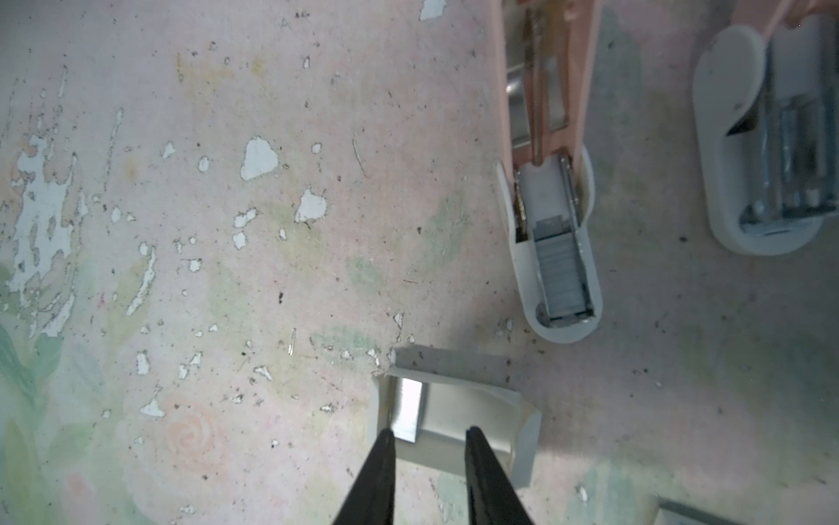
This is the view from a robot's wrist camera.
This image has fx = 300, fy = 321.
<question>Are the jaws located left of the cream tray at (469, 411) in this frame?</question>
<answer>yes</answer>
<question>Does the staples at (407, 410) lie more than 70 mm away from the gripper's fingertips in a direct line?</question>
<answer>no</answer>
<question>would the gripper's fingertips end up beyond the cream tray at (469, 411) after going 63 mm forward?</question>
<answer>yes</answer>
